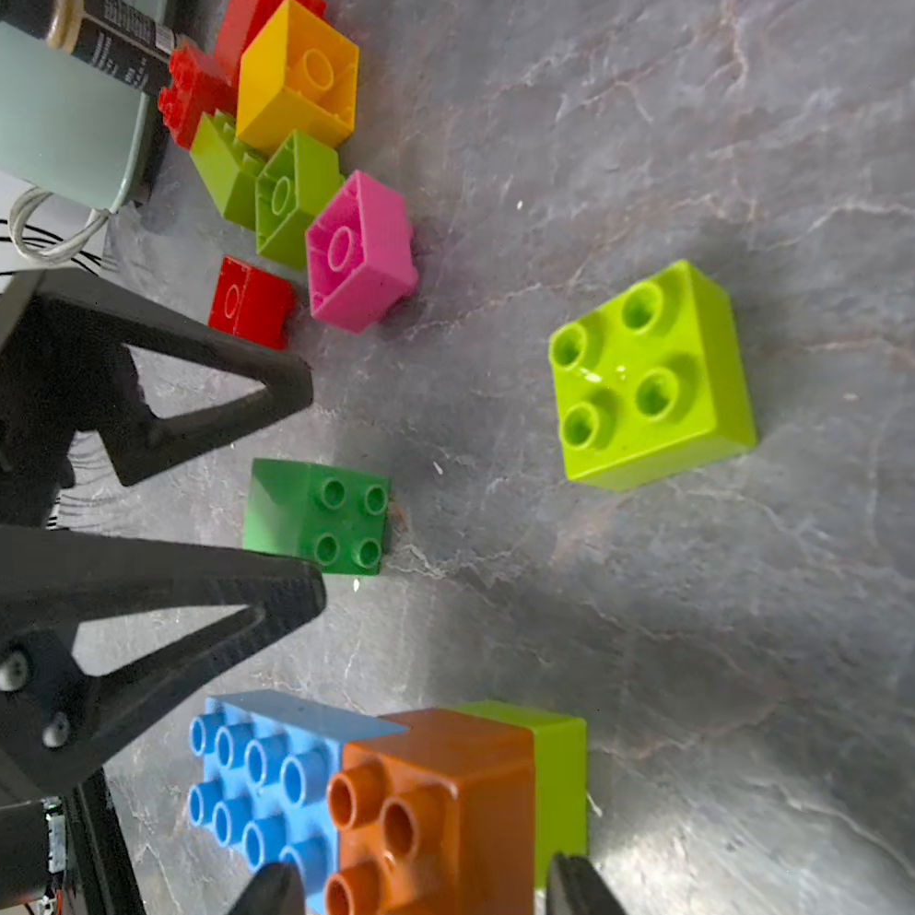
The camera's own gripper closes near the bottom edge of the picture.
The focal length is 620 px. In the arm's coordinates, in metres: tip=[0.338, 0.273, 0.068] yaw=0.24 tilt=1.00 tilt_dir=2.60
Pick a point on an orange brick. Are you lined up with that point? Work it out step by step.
Orange brick: at (436, 846)
Where the gripper would land if lowered straight down: (457, 877)
Error right in the image ≈ -0.003 m
Error up in the image ≈ 0.004 m
Image right, in the arm's axes = (cos(yaw), sin(yaw)) = (cos(0.24), sin(0.24)) = (0.971, 0.238)
Image up, in the arm's axes = (-sin(yaw), cos(yaw)) = (-0.238, 0.971)
Move = error right · image right + error up · image up = -0.003 · (0.971, 0.238) + 0.004 · (-0.238, 0.971) = (-0.004, 0.003) m
Target = tip + move = (0.338, 0.273) + (-0.004, 0.003) = (0.334, 0.276) m
Length of the move = √((-0.004)² + 0.003²) = 0.005 m
Lined up (within 0.02 m)? 0.005 < 0.02, so yes
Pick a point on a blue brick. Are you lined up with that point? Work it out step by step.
Blue brick: at (254, 791)
Where the gripper would land if lowered straight down: (457, 877)
Error right in the image ≈ -0.059 m
Error up in the image ≈ 0.004 m
Image right, in the arm's axes = (cos(yaw), sin(yaw)) = (cos(0.24), sin(0.24)) = (0.971, 0.238)
Image up, in the arm's axes = (-sin(yaw), cos(yaw)) = (-0.238, 0.971)
Move = error right · image right + error up · image up = -0.059 · (0.971, 0.238) + 0.004 · (-0.238, 0.971) = (-0.058, -0.010) m
Target = tip + move = (0.338, 0.273) + (-0.058, -0.010) = (0.280, 0.263) m
Length of the move = √((-0.058)² + (-0.010)²) = 0.059 m
Lined up (within 0.02 m)? 0.059 ≥ 0.02, so no
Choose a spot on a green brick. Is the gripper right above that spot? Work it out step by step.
Green brick: at (320, 517)
Where the gripper would land if lowered straight down: (457, 877)
Error right in the image ≈ -0.086 m
Error up in the image ≈ 0.072 m
Image right, in the arm's axes = (cos(yaw), sin(yaw)) = (cos(0.24), sin(0.24)) = (0.971, 0.238)
Image up, in the arm's axes = (-sin(yaw), cos(yaw)) = (-0.238, 0.971)
Move = error right · image right + error up · image up = -0.086 · (0.971, 0.238) + 0.072 · (-0.238, 0.971) = (-0.101, 0.049) m
Target = tip + move = (0.338, 0.273) + (-0.101, 0.049) = (0.237, 0.322) m
Length of the move = √((-0.101)² + 0.049²) = 0.112 m
Lined up (within 0.02 m)? 0.112 ≥ 0.02, so no
